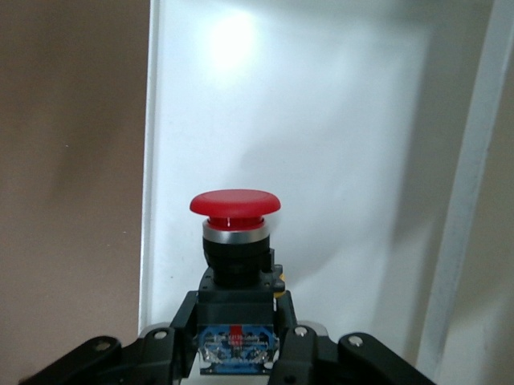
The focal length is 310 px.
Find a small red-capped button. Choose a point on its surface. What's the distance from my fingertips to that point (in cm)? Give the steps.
Where the fingertips would meet: at (238, 306), depth: about 16.4 cm
Small red-capped button: at (239, 208), depth: about 12.7 cm
Ahead = object depth - fingertip depth = 12.7 - 16.4 = -3.7 cm
Right of the fingertips: about 0.3 cm
Down from the fingertips: about -5.4 cm
Total distance = sqrt(ahead^2 + right^2 + down^2) = sqrt((-3.7)^2 + 0.3^2 + (-5.4)^2) = 6.6 cm
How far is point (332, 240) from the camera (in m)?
0.22
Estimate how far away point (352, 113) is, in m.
0.20
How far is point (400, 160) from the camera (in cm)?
21.1
